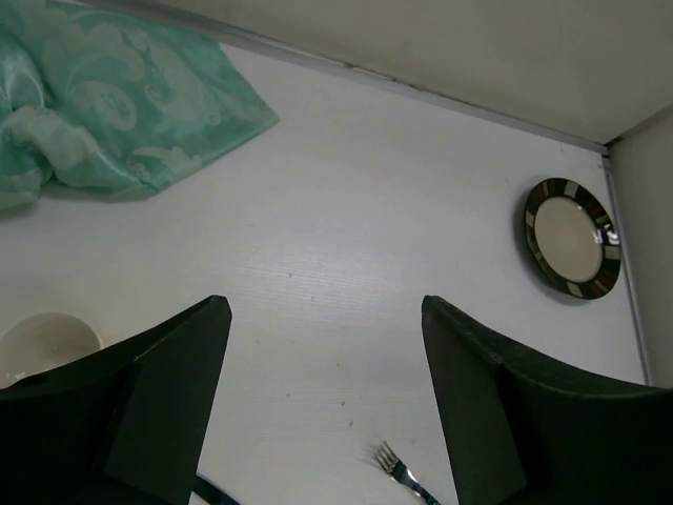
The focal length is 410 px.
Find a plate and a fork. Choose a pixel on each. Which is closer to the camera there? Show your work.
Plate: at (571, 234), depth ~ 73.6 cm
Fork: at (386, 458), depth ~ 51.4 cm
Compare the depths: 51.4 < 73.6
Closer: fork
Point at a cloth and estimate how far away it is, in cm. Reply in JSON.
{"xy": [120, 104], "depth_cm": 49.1}
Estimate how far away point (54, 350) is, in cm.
39.9
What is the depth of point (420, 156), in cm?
65.7
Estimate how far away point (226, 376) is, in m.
0.47
